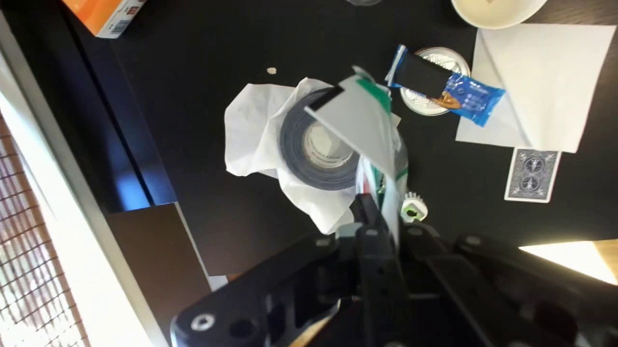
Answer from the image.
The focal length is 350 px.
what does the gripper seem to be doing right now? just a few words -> holding a white and green item over the table
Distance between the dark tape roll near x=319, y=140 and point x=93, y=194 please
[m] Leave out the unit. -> 0.894
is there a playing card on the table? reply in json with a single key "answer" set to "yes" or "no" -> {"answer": "yes"}
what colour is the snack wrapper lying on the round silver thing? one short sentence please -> the wrapper is mostly blue.
